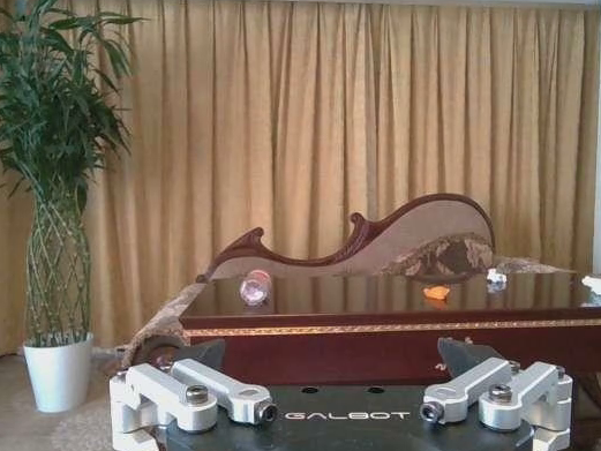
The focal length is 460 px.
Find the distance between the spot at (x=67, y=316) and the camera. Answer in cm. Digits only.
243.6

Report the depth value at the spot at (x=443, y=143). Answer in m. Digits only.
3.159

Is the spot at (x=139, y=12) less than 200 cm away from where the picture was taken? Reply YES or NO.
NO

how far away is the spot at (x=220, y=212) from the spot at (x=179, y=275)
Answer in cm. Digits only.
50.4

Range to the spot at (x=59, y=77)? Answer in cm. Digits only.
218.5

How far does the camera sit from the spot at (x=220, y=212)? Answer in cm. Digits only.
305.7

